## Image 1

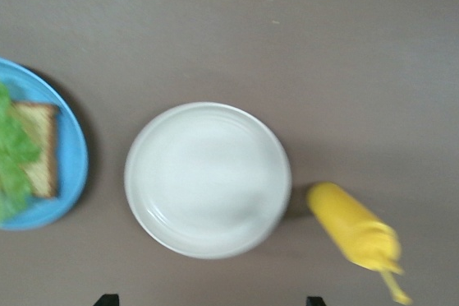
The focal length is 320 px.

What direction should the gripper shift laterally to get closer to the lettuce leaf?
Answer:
left
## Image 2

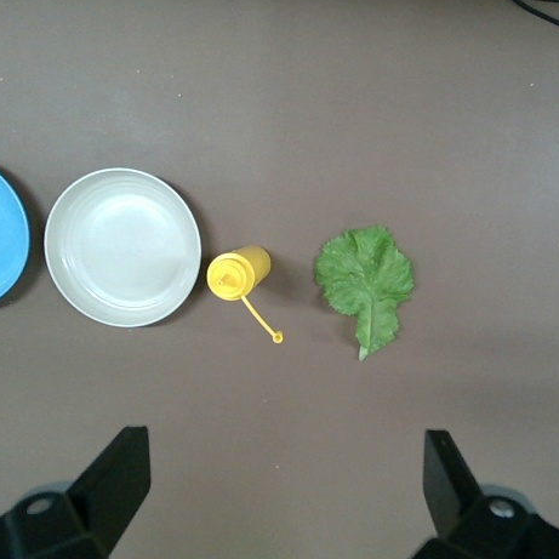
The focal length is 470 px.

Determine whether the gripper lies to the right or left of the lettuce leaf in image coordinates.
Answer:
left
